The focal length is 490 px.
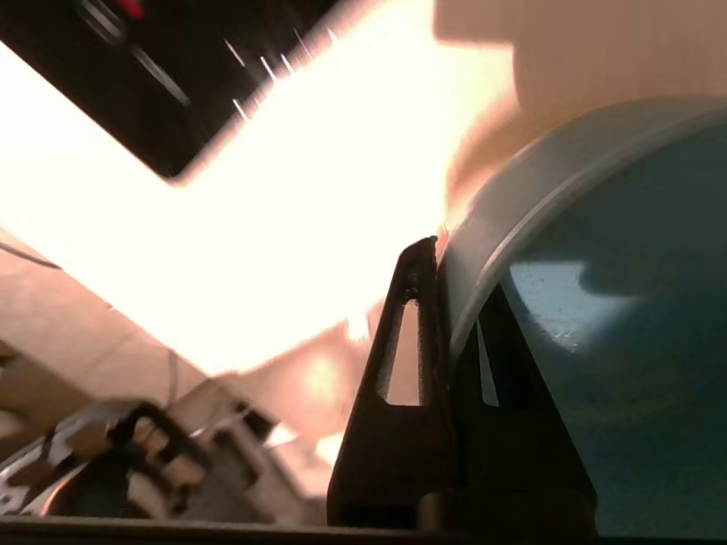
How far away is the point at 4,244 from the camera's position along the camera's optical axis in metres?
1.357

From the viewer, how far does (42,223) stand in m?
0.290

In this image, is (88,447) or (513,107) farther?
(88,447)

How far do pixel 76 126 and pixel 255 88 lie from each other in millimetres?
97

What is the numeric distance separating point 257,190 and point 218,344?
11.7 cm

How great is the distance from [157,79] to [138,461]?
323 millimetres

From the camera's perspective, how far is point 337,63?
22.6 centimetres

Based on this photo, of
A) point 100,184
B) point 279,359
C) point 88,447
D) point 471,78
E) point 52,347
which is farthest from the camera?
point 52,347

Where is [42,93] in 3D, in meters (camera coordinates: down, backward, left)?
(-0.087, -0.246, 0.155)

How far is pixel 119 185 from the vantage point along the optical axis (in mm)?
271

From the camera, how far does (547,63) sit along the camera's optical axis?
0.217 metres

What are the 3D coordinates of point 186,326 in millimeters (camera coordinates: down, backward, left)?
(35, -322, 113)

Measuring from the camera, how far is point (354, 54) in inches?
8.77

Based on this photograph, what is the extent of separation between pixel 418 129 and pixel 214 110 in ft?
0.323

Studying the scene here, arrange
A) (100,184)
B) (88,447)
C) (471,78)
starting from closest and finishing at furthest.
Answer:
1. (471,78)
2. (100,184)
3. (88,447)

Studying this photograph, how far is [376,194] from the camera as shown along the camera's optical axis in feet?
0.848

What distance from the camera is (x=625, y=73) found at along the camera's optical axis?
0.216 metres

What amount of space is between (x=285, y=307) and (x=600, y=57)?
0.699ft

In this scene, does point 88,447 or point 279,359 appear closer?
point 279,359

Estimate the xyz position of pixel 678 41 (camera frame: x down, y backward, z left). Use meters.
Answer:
(-0.101, -0.207, -0.137)

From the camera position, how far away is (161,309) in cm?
31.6

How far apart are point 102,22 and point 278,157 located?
0.094 meters
